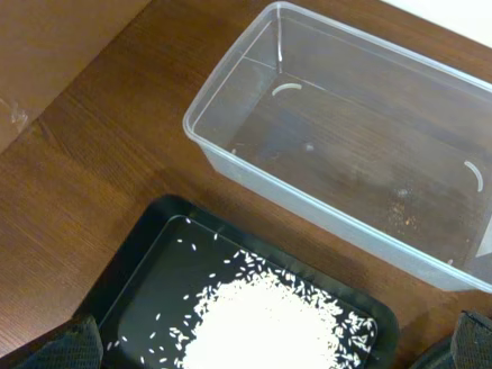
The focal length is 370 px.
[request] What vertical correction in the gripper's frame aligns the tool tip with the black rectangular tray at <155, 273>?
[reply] down: 6.5 in
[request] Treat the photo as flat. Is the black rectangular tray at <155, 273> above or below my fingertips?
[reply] above
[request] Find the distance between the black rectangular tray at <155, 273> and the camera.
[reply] about 15.2 in
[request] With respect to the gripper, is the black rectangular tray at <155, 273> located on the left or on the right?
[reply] left
